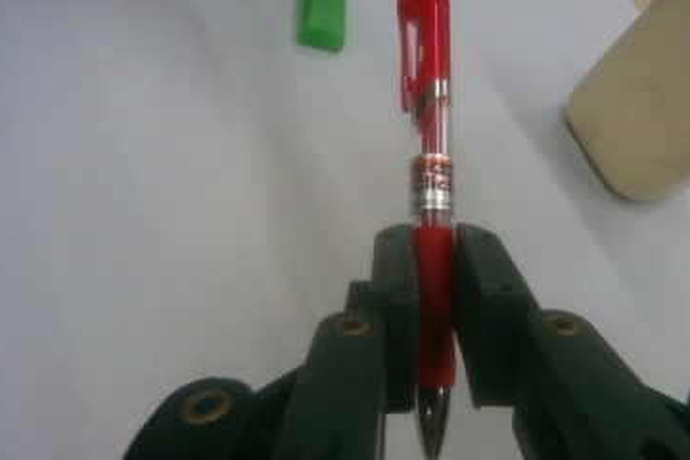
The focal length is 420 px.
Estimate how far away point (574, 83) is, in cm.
29.1
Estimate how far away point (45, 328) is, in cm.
12.8
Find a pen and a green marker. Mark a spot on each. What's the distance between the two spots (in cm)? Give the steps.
Pen: at (422, 81), depth ≈ 9.7 cm
Green marker: at (321, 25), depth ≈ 21.3 cm
Gap in the image plane ≈ 8.3 cm
Depth gap = 21.3 − 9.7 = 11.6 cm
Straight-line distance = √(gap in the image plane² + depth gap²) = √(8.3² + 11.6²) = 14.3 cm
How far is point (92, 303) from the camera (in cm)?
13.6
